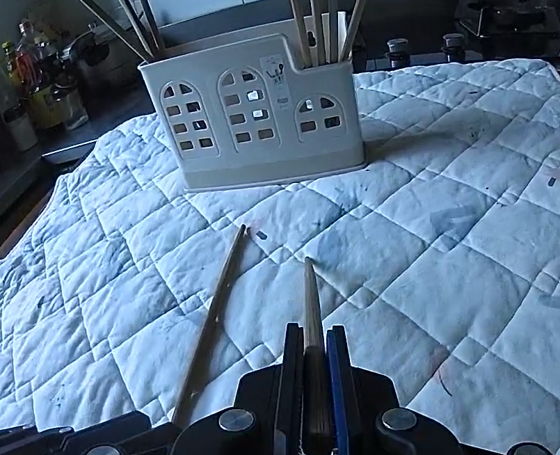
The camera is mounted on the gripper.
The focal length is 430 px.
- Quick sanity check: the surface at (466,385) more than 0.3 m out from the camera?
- no
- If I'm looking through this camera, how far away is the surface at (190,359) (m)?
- 0.26 m
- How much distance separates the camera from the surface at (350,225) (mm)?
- 334 mm
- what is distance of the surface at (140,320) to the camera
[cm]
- 30 cm
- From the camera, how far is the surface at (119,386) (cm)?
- 25 cm
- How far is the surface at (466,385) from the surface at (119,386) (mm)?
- 212 mm
